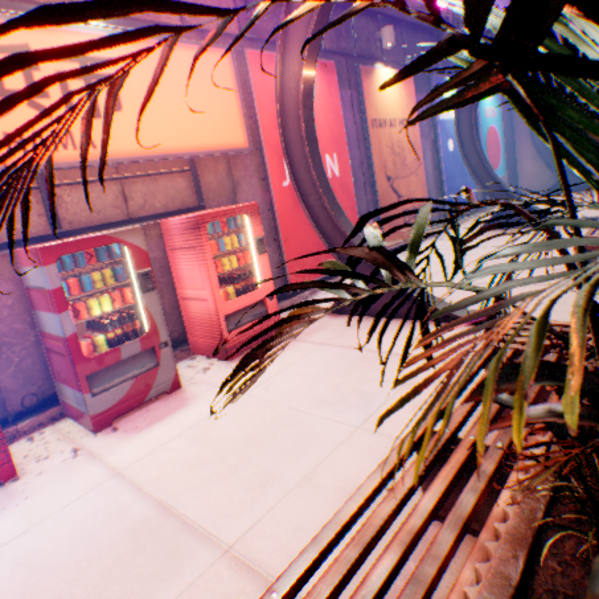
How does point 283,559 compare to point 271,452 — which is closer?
point 283,559

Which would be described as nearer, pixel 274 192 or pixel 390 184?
pixel 274 192

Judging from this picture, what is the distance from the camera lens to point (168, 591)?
2548 mm

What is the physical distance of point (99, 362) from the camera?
14.8 ft

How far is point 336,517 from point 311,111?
18.9ft

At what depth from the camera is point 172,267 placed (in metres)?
6.09

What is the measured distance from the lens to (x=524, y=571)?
137 cm

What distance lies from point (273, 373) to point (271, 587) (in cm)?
349

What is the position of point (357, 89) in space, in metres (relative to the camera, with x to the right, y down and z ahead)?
(1.35, -4.95, 9.67)

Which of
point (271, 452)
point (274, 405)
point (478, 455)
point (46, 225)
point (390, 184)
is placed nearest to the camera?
point (478, 455)

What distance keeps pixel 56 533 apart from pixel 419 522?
2.73 meters

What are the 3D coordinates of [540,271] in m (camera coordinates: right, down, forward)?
(4.07, -0.50, 7.33)

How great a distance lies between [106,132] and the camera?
3.67ft

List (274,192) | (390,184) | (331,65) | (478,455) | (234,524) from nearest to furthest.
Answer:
(478,455)
(234,524)
(274,192)
(331,65)
(390,184)

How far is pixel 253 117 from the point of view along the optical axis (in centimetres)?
722

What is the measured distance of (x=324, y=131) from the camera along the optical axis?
28.2ft

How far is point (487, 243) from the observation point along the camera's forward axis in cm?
1026

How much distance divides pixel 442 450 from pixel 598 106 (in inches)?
75.5

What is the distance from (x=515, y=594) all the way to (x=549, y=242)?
42.4 inches

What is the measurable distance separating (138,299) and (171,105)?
2909mm

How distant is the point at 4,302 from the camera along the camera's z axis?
4703 millimetres

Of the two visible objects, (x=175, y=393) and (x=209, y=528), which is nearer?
(x=209, y=528)

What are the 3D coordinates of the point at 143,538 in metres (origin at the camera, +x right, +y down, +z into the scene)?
(-1.08, 1.63, 2.98)
